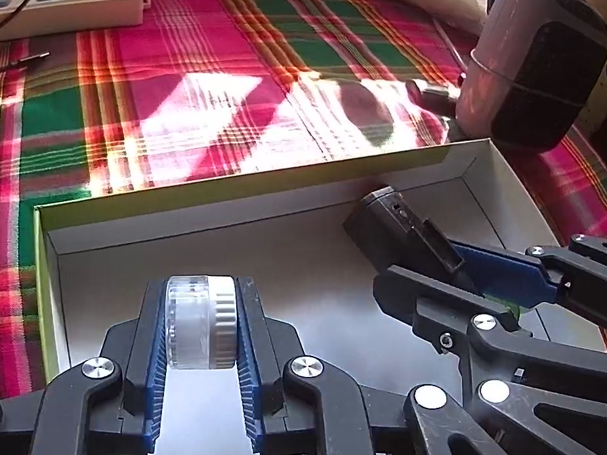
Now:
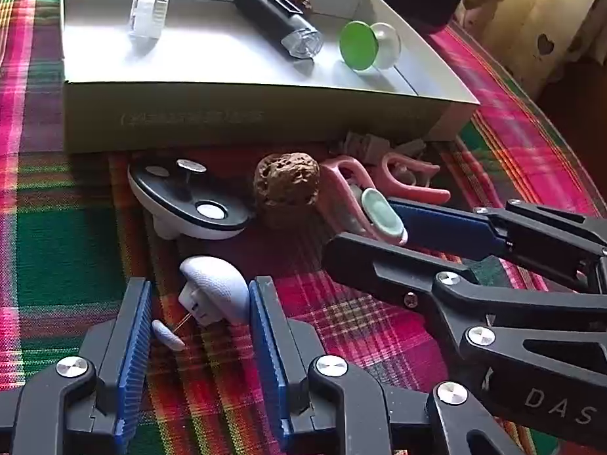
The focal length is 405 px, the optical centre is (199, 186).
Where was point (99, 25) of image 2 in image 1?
hidden
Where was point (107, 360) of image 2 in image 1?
on the gripper
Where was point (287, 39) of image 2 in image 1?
hidden
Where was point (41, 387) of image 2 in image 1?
on the gripper
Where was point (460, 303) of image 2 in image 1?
on the gripper
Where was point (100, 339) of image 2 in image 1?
on the gripper
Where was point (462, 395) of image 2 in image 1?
on the gripper
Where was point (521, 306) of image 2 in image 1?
on the gripper
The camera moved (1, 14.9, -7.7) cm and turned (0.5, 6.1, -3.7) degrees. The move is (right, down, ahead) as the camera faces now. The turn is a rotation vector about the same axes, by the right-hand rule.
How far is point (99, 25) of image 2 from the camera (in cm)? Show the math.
Same point in image 1: hidden, so can't triangulate
Depth by eye ≈ 21.7 cm
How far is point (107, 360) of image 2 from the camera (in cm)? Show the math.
Same point in image 1: it moves with the camera, so can't triangulate
Depth by eye ≈ 7.9 cm
